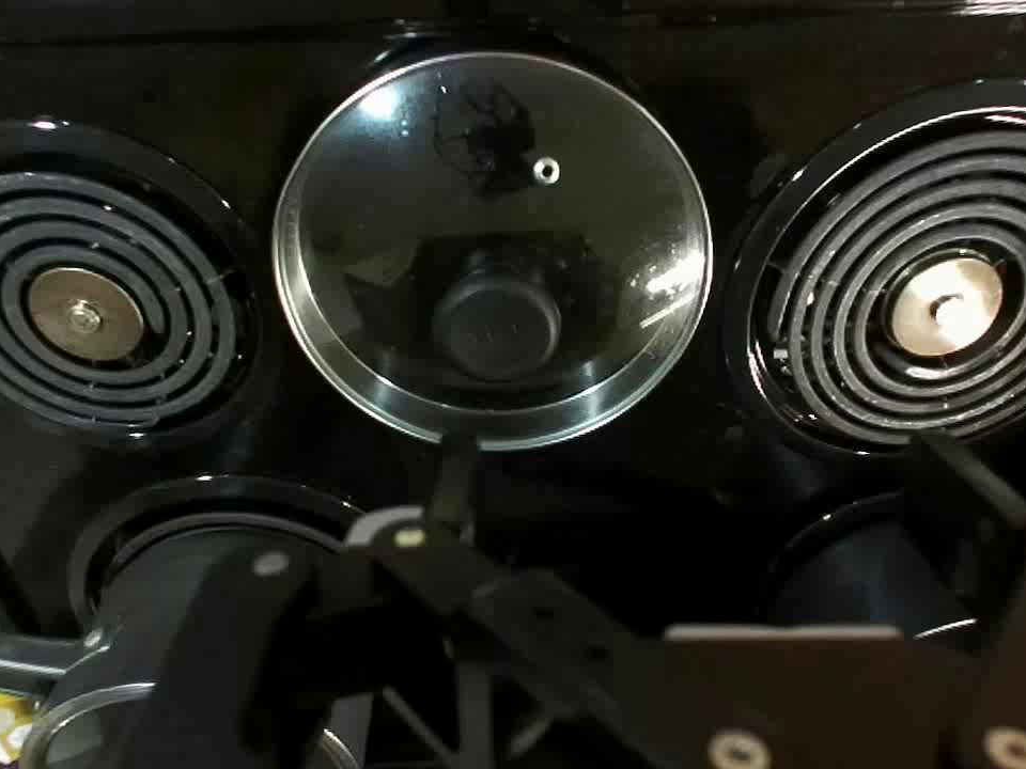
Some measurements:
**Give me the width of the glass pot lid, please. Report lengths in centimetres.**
Approximately 20.6 centimetres.

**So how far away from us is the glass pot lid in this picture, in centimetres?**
Roughly 37.8 centimetres.

